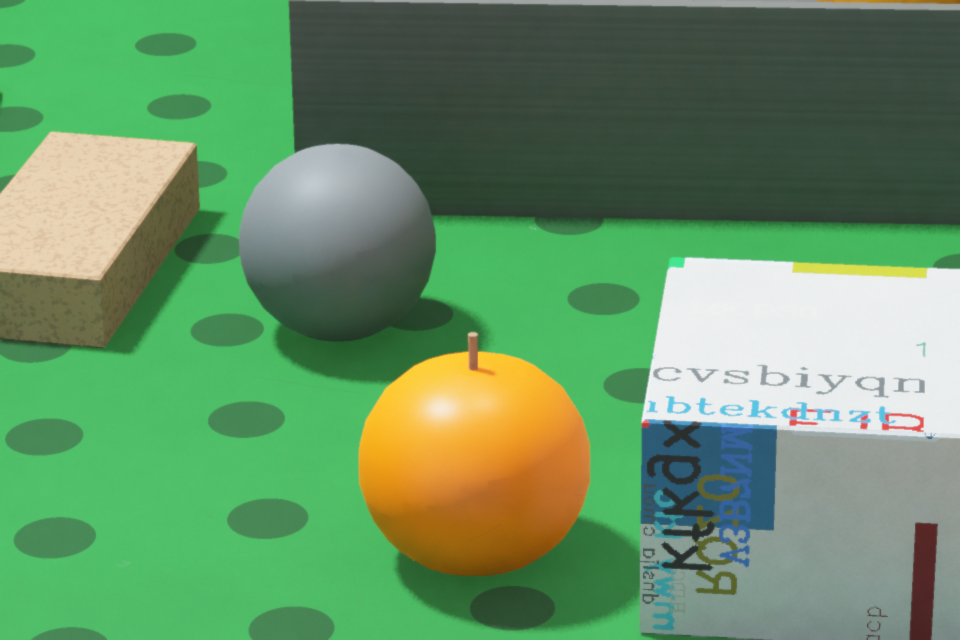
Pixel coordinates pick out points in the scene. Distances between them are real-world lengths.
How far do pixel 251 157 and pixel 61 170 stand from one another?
0.089 metres

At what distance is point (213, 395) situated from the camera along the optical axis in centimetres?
103.9

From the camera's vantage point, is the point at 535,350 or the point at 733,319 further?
the point at 535,350

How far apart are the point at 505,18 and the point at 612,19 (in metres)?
0.034

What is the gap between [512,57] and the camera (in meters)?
1.124

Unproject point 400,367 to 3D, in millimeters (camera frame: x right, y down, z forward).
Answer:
(-24, 14, 1054)

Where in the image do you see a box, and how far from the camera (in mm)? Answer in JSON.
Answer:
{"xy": [89, 233], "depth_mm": 1084}

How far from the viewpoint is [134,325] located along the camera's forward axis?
108.1cm

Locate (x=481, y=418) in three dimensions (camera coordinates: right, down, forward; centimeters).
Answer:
(0.0, 2.6, 91.3)

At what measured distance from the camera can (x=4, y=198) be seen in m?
1.108

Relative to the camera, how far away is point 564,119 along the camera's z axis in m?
1.132

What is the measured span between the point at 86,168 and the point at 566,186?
15.6 cm

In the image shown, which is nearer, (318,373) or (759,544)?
(759,544)

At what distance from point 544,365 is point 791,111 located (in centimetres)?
13.5

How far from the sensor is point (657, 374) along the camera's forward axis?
2.986 ft

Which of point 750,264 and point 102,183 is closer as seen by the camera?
point 750,264

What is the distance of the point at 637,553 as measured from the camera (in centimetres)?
95.4

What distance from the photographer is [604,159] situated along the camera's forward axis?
1.138 metres
